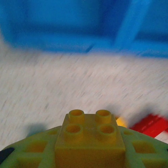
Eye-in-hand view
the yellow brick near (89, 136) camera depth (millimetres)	65
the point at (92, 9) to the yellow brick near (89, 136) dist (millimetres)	241
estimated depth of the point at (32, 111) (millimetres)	219
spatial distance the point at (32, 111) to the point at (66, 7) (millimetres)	186
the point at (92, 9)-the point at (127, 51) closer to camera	point at (127, 51)
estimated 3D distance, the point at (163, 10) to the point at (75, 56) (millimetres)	204
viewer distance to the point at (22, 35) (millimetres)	171
